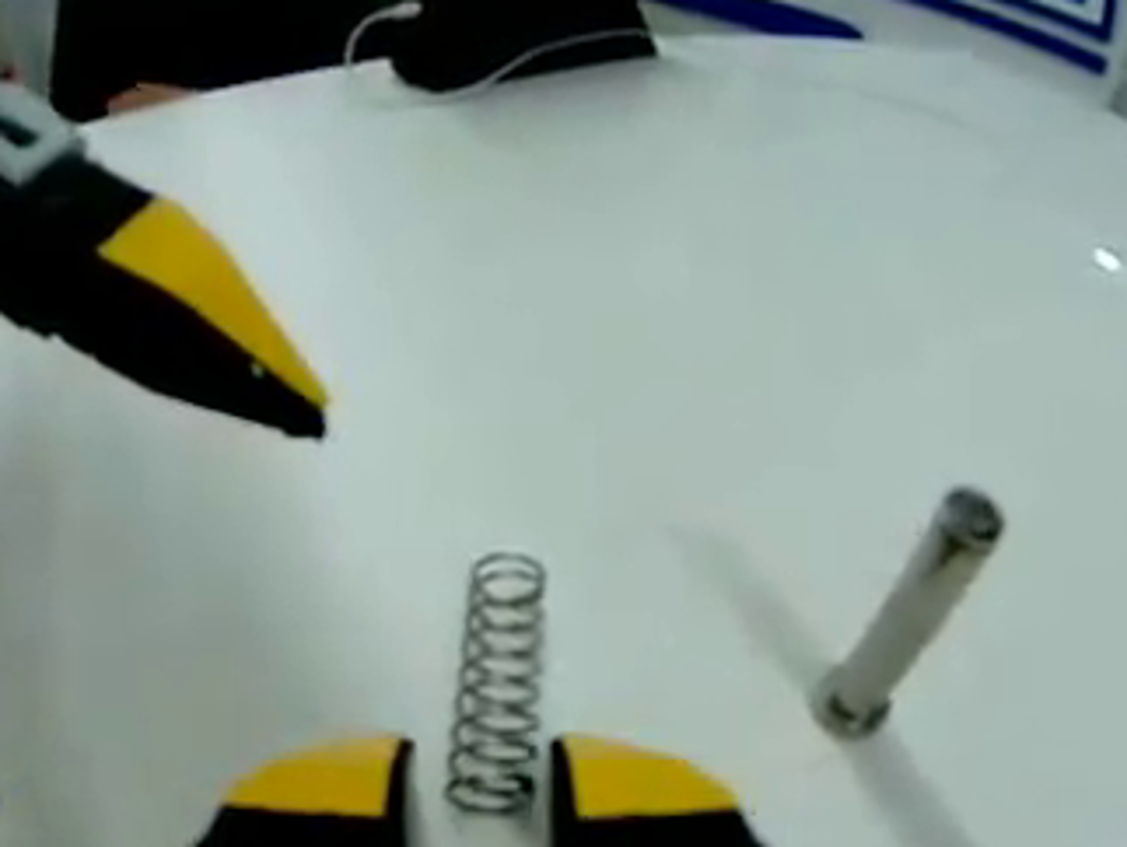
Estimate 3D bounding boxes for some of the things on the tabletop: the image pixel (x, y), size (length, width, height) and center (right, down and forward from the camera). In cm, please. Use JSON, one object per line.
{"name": "metal rod", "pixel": [855, 698], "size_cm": [1.2, 1.1, 5.8], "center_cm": [6.0, 3.7, 11.7]}

